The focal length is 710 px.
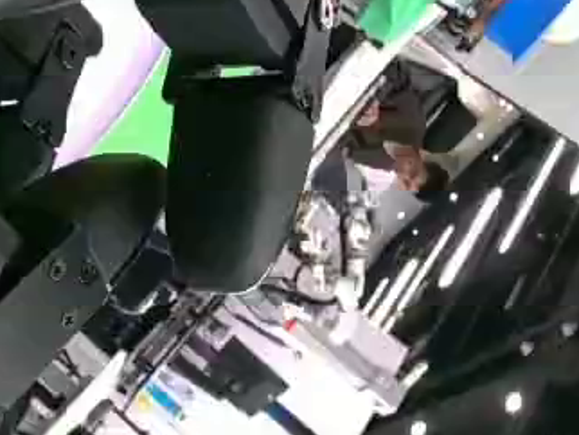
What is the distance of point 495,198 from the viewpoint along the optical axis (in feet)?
19.78

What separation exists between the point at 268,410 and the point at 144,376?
64.5 centimetres

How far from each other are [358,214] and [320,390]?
3.411 ft

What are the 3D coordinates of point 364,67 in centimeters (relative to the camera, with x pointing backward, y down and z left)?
(-129.6, -27.7, -13.6)

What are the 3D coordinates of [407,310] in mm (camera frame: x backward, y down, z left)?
(-6088, 755, -961)

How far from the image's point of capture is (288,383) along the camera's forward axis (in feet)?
10.45

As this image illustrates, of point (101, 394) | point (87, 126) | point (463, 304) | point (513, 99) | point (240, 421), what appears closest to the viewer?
point (87, 126)

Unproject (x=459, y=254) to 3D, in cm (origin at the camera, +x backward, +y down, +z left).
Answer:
(-602.4, 29.0, -138.4)

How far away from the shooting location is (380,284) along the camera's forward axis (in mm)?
6148

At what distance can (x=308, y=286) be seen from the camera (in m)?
2.81

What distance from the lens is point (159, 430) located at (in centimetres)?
312.4

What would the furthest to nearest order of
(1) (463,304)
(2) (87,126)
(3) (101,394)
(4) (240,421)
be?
1. (1) (463,304)
2. (4) (240,421)
3. (3) (101,394)
4. (2) (87,126)

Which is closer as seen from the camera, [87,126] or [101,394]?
[87,126]

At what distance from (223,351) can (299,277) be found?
0.58 m

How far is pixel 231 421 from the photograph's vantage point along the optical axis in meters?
3.23

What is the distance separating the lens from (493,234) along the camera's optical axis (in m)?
6.06

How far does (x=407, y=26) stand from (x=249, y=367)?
2.34 metres

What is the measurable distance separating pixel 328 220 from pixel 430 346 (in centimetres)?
349.8

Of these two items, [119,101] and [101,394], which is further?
[101,394]

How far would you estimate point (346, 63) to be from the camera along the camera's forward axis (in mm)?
1148

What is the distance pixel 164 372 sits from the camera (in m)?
3.18

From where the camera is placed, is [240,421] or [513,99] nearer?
[513,99]

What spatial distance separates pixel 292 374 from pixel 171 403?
21.89 inches
